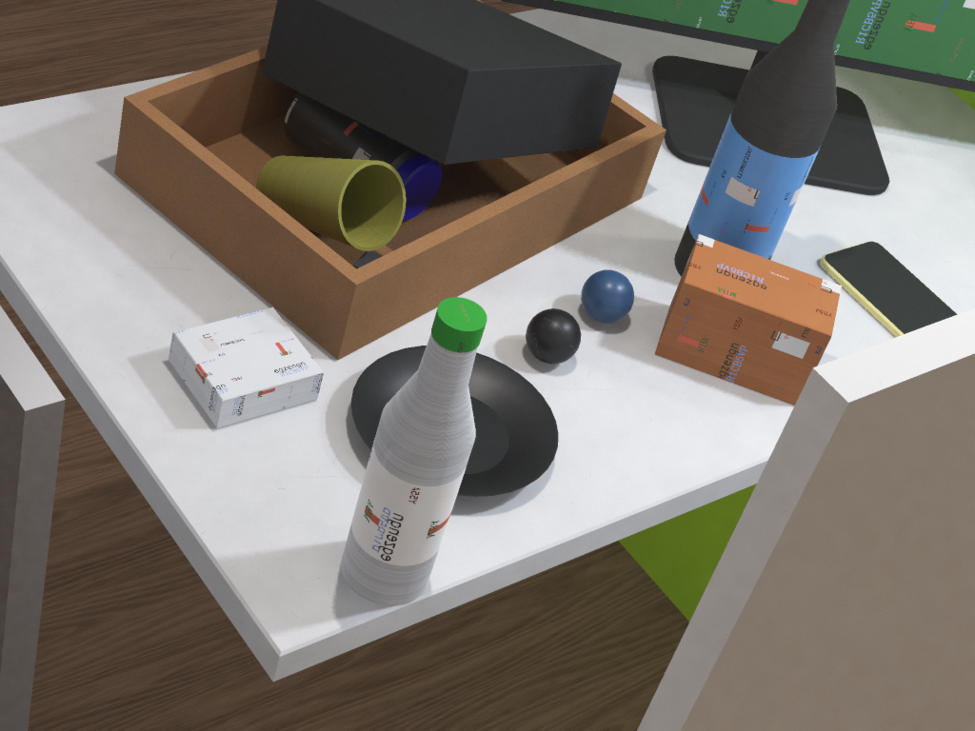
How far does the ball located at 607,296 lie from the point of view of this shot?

1.42 m

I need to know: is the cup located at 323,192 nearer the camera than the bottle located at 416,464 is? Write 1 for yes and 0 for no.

0

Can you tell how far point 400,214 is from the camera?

1.39 m

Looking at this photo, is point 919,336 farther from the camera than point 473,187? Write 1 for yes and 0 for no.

0

